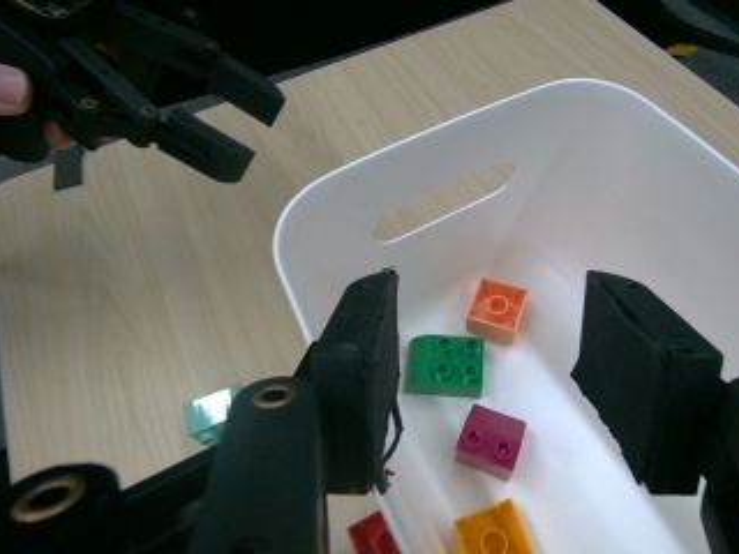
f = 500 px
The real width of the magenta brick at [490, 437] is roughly 1.2 inches.
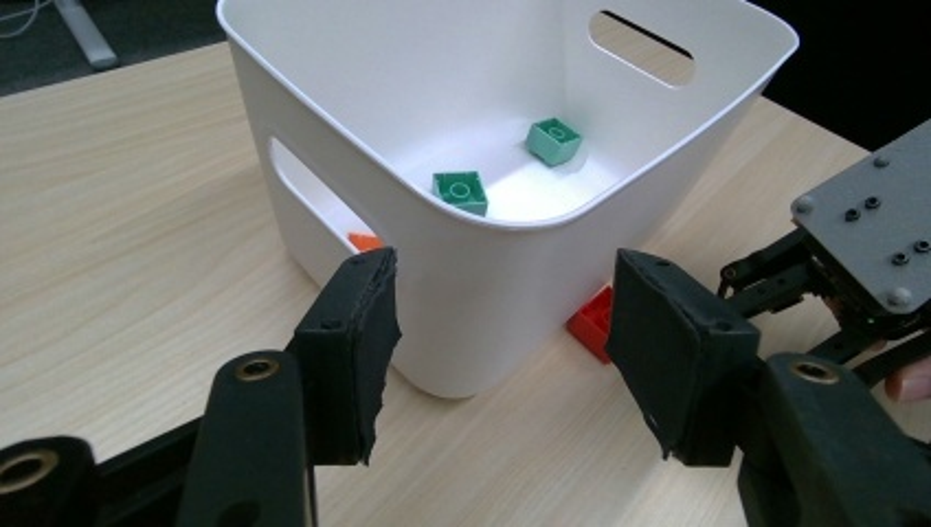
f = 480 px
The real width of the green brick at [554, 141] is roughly 1.6 inches.
